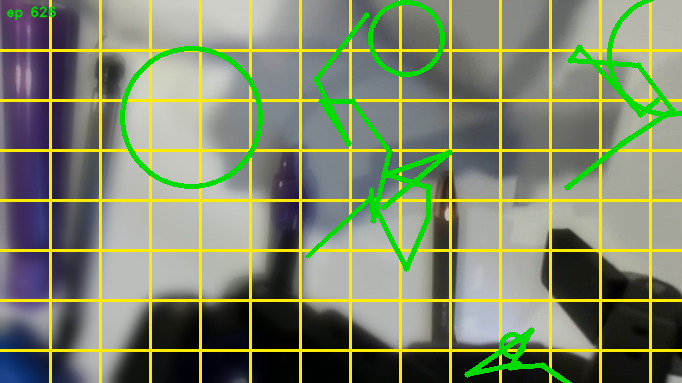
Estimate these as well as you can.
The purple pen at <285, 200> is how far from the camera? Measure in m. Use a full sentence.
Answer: The purple pen at <285, 200> sits 0.186 m from the camera.
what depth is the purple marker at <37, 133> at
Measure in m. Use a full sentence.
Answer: The camera is separated from the purple marker at <37, 133> by 0.159 m.
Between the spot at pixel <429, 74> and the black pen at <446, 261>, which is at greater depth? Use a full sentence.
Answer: Comparing the black pen at <446, 261> and the spot at pixel <429, 74>, the more distant object is the black pen at <446, 261>.
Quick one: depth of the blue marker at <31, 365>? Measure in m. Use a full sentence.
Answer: The distance from the camera to the blue marker at <31, 365> comes out to 0.202 m.
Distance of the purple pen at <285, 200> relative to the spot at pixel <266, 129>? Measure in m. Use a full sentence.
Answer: The Euclidean distance from the spot at pixel <266, 129> to the purple pen at <285, 200> measures 0.030 m.
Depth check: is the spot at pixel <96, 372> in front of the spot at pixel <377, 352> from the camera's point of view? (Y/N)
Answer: N
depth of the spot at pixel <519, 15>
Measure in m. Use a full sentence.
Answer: The spot at pixel <519, 15> appears at a camera distance of 0.173 m.
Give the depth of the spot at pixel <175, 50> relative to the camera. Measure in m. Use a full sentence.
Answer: The distance from the camera to the spot at pixel <175, 50> comes out to 0.167 m.
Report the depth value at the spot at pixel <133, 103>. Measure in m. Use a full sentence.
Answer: Seen from the camera, the spot at pixel <133, 103> lies at a depth of 0.173 m.
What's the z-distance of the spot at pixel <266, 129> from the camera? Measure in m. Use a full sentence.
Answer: The distance from the camera to the spot at pixel <266, 129> is 0.181 m.
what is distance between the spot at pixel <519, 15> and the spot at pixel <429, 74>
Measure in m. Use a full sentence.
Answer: The real-world distance between the spot at pixel <519, 15> and the spot at pixel <429, 74> is approximately 0.040 m.
